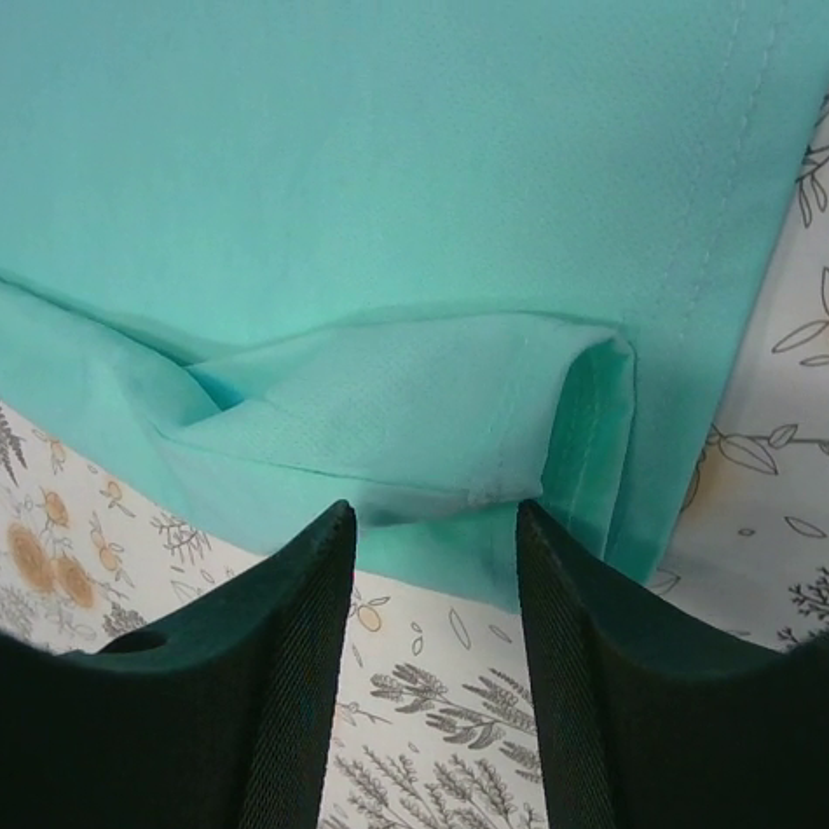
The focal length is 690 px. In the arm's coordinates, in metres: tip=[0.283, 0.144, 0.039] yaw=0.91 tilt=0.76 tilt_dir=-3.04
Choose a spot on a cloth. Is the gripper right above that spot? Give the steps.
Cloth: pixel (402, 260)
Where the gripper would land: (462, 494)
Offset right in the image ≈ -0.028 m
Offset up in the image ≈ 0.049 m
Image right, in the arm's axes = (cos(yaw), sin(yaw)) = (cos(0.91), sin(0.91)) = (0.614, 0.790)
Image up, in the arm's axes = (-sin(yaw), cos(yaw)) = (-0.790, 0.614)
Move = offset right × image right + offset up × image up = -0.028 × (0.614, 0.790) + 0.049 × (-0.790, 0.614) = (-0.056, 0.008) m
Goal = tip + move = (0.283, 0.144) + (-0.056, 0.008) = (0.227, 0.152) m
Distance to move = √((-0.056)² + 0.008²) = 0.057 m
Lined up (within 0.02 m)? 0.057 ≥ 0.02, so no
